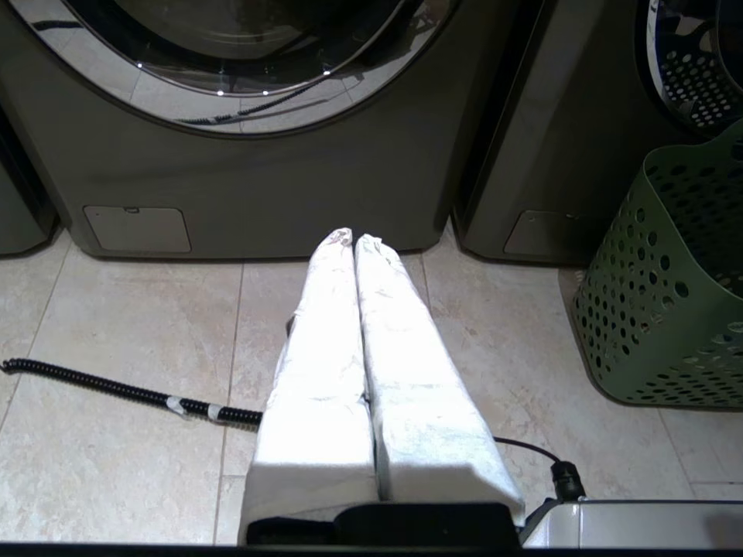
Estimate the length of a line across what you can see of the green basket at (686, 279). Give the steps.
Real span ≈ 37.0 cm
Edge pixels: (686, 146), (686, 406)
Span in pixels = 406 − 146 = 260 px
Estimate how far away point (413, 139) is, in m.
0.724
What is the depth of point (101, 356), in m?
0.812
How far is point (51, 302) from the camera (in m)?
0.868
